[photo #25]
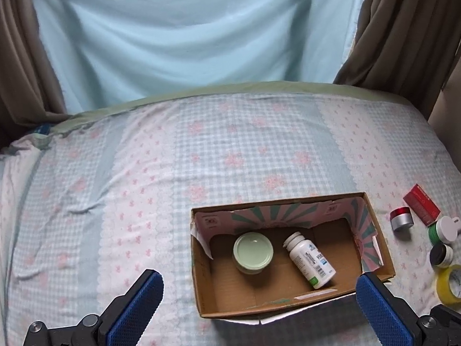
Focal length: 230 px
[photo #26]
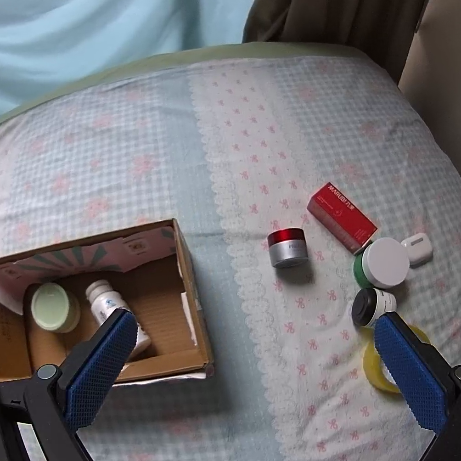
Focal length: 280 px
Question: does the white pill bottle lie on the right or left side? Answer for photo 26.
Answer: Left.

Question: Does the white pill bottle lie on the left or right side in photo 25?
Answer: Right.

